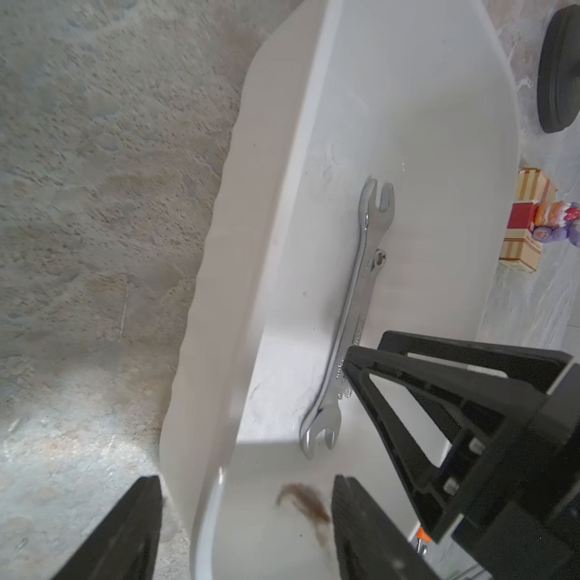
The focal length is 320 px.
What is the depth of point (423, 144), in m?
0.19
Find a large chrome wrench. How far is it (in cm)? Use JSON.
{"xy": [376, 212], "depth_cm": 19.6}
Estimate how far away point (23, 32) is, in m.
0.10
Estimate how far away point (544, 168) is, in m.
0.38
